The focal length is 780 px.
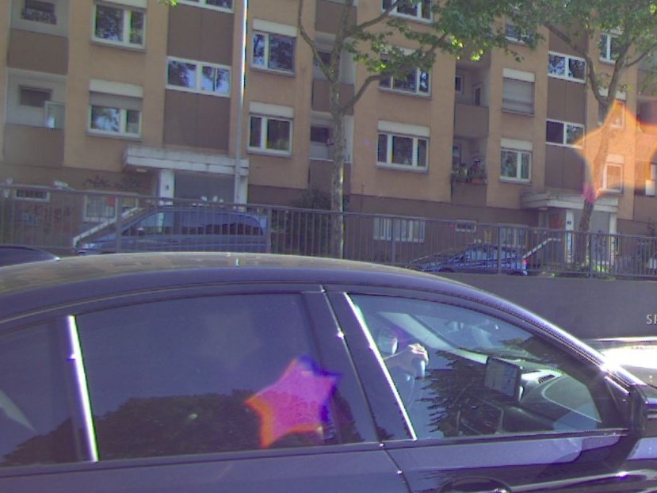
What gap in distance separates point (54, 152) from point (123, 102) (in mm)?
2536

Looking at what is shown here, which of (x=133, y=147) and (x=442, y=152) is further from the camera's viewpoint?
(x=442, y=152)

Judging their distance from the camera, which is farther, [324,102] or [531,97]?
[531,97]

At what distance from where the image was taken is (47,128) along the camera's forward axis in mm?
25911

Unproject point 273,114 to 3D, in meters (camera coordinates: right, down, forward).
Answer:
(-1.79, -4.41, 28.19)

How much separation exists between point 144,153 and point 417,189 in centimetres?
998

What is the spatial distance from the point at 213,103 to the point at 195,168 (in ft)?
10.8

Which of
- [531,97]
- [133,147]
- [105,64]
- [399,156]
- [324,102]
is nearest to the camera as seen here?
[133,147]

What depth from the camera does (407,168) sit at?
29665 mm

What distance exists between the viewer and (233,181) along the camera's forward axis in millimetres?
25436

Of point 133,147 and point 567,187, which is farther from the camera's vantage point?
point 567,187

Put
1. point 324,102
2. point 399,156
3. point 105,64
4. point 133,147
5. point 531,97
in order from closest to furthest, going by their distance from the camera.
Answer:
point 133,147
point 105,64
point 324,102
point 531,97
point 399,156

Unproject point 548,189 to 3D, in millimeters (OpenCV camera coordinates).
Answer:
(8472, -2166, 29273)

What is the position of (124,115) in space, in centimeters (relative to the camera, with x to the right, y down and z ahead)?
(-739, -470, 3154)

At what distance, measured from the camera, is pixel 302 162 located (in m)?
28.3

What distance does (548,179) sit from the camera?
104 ft

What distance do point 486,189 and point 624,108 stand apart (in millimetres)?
8101

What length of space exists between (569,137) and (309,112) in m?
11.6

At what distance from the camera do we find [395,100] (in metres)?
29.5

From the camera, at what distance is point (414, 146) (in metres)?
30.0

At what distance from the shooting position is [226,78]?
90.7 feet

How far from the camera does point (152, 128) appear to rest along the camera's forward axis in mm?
26806

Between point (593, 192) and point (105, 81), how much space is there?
17.8 meters
